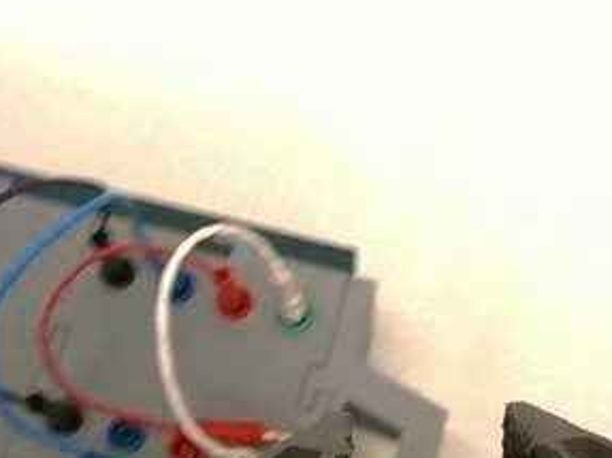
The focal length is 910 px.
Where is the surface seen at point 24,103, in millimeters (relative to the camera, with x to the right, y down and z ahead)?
(-141, -63, 475)

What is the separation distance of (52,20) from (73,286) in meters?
0.208

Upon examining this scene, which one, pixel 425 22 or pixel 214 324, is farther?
pixel 425 22

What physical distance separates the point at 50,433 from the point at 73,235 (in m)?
0.075

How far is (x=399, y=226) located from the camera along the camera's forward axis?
0.436 meters

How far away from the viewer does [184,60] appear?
480 mm

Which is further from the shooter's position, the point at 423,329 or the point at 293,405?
the point at 423,329

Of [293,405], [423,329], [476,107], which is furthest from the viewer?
[476,107]

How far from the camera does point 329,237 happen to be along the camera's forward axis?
43.6 cm

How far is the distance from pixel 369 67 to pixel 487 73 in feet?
0.198

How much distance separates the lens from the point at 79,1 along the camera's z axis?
498 millimetres

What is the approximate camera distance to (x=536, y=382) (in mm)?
402

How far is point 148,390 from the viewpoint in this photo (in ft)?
1.061

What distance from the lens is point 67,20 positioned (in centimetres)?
49.4

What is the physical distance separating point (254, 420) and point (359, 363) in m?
0.042

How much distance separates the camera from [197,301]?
335 mm

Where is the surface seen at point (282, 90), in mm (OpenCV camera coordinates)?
(-11, -70, 469)
